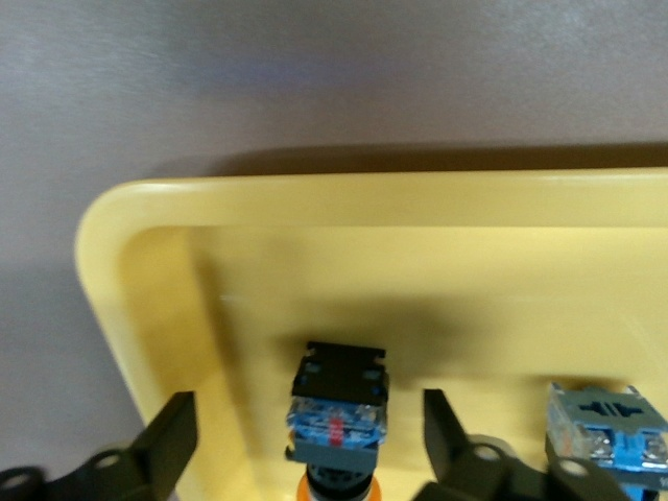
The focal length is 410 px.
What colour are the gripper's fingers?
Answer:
The gripper's fingers are black.
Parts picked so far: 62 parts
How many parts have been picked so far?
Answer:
62 parts have been picked so far.
If you stretched a string from the yellow tray @ <312, 261> straight to the spot @ <338, 401>, how long would it be?
Answer:
5.2 centimeters.
Find the distance between the yellow tray @ <312, 261> and the camera.
Answer:
15.0 centimeters.
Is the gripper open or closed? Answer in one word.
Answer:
Open
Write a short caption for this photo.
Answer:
Gripper over parts in a tray
